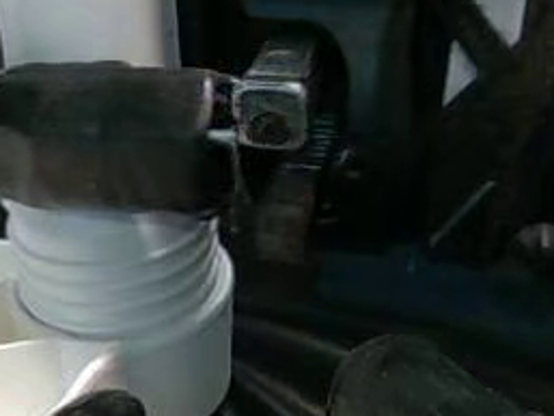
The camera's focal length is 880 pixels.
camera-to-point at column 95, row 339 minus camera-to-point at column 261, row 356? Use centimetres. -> Roughly -5.0 centimetres.
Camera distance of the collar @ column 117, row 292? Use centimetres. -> Roughly 16.9 centimetres.
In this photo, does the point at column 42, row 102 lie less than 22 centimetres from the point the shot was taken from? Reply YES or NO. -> YES.
